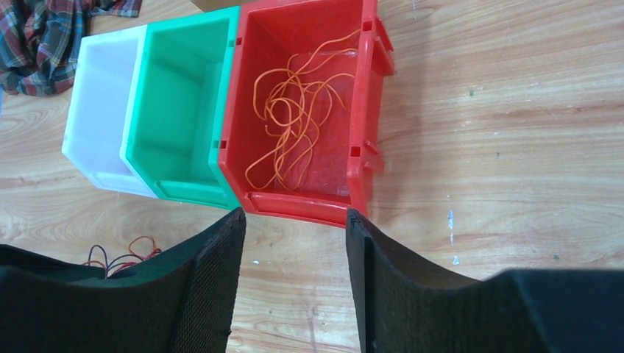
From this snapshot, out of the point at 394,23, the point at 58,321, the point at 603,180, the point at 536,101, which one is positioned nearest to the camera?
the point at 58,321

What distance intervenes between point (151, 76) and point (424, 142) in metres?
0.28

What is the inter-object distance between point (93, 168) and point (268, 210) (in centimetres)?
26.2

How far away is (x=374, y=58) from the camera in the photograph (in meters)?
0.24

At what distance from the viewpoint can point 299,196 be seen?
26.5 centimetres

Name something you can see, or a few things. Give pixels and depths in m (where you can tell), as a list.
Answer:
- red bin (371, 96)
- white bin (103, 110): 0.397 m
- green bin (184, 96): 0.362 m

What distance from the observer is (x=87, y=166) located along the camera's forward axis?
15.23 inches

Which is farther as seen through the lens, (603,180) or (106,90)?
(106,90)

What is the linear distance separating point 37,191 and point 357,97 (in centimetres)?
59.6

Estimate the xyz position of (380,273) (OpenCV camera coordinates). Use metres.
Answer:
(0.018, 0.026, 0.081)

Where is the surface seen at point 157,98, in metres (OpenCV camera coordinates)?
(-0.160, -0.080, 0.331)

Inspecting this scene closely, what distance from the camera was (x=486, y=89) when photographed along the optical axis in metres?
0.25

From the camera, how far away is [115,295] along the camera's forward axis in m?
0.05

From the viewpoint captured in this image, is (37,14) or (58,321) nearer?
(58,321)

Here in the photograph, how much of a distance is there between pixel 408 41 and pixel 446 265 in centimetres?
19.6

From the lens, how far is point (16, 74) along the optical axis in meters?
0.55

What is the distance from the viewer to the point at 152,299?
6.0cm

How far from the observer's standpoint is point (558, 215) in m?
0.22
